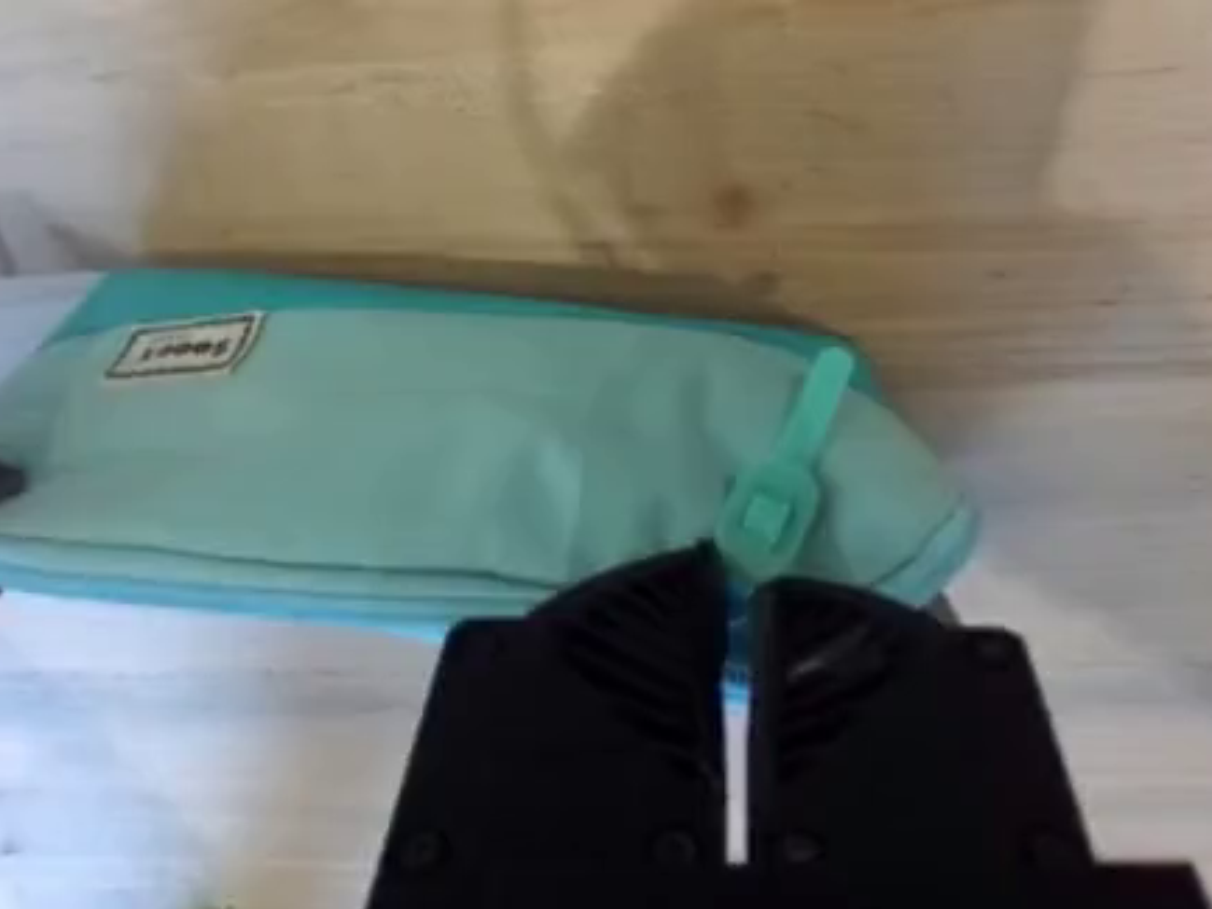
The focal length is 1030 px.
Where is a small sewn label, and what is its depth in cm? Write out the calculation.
Location: (205, 345)
Endpoints: (125, 350), (254, 342)
Size in pixels = √((254 − 125)² + (350 − 342)²) = 129 px
True size ≈ 2.9 cm
Depth = focal length × true size ÷ size in pixels = 1030 × 2.9 ÷ 129 = 23.2 cm
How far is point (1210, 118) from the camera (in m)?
0.231
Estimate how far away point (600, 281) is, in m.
0.262
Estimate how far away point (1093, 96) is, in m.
0.230
